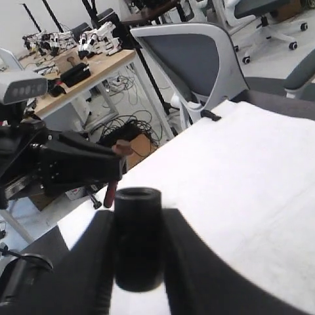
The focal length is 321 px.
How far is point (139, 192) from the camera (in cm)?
11.4
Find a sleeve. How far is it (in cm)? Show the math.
Pixel: (138, 252)
Edges: (138, 187), (138, 292)
Size in pixels = 292 − 187 = 105 px
Real size ≈ 3.5 cm
Depth = focal length × real size ÷ size in pixels = 321 × 3.5 ÷ 105 = 10.7 cm
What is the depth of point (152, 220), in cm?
10.9
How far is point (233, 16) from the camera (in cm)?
269.7
